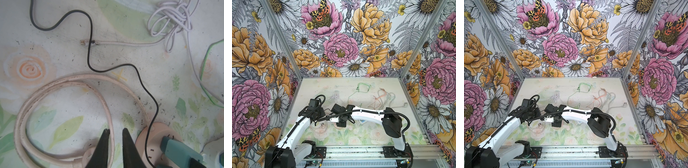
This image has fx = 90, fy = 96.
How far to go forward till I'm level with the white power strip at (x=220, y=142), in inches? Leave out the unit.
3.7

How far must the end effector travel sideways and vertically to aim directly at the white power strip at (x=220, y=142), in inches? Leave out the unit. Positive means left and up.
(-11.3, -6.6)

